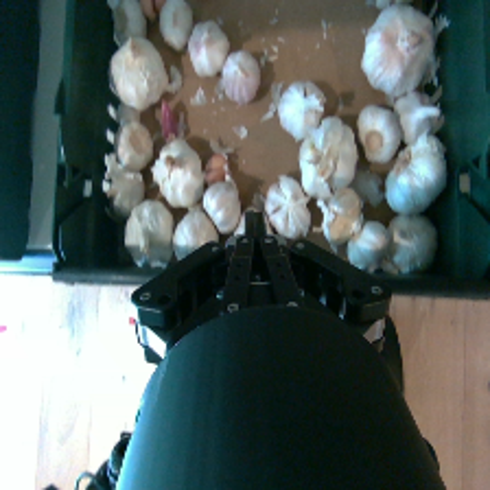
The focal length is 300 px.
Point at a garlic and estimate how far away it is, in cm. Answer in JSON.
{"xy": [289, 204], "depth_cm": 27.6}
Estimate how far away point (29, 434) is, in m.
0.886
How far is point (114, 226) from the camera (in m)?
0.315
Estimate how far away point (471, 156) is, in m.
0.225
